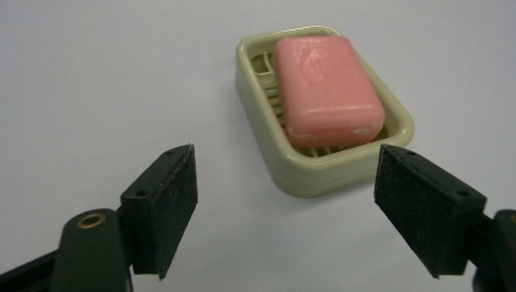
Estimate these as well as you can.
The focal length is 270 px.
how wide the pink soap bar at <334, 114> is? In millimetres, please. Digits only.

52

